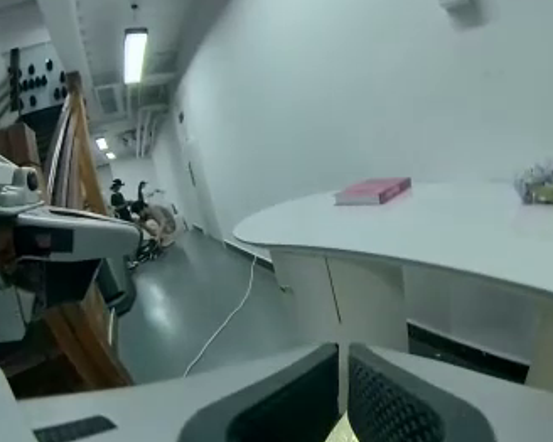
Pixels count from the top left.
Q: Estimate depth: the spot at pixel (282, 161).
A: Estimated at 1.55 meters.
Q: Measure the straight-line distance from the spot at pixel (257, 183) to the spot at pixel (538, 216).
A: Somewhere around 1.75 meters.
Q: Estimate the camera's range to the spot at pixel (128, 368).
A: About 1.53 meters.
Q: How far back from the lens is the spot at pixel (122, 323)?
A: Its depth is about 2.19 meters.
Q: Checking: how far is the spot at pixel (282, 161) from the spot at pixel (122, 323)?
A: About 2.03 meters, straight-line.
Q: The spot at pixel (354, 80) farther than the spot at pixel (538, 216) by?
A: About 0.59 meters.
